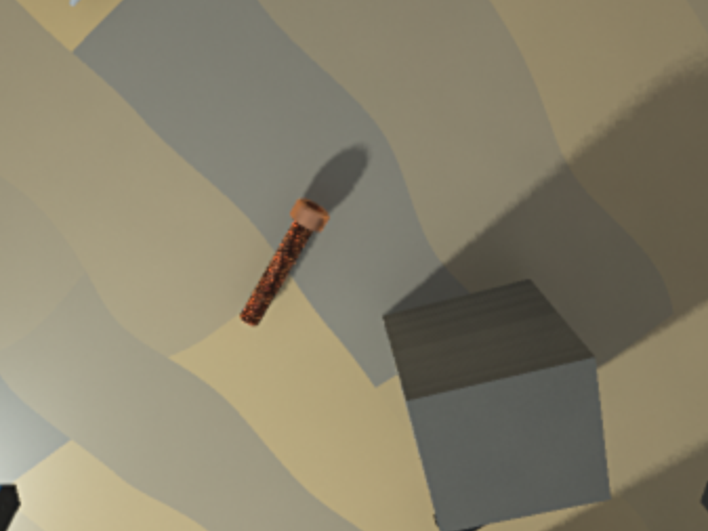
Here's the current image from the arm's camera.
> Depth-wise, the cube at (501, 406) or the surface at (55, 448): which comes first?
cube at (501, 406)
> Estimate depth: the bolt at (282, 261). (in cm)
15.9
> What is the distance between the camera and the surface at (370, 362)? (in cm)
18.2
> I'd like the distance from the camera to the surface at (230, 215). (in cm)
16.1
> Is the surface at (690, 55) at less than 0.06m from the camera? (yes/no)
No
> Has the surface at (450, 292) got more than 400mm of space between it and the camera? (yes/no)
No
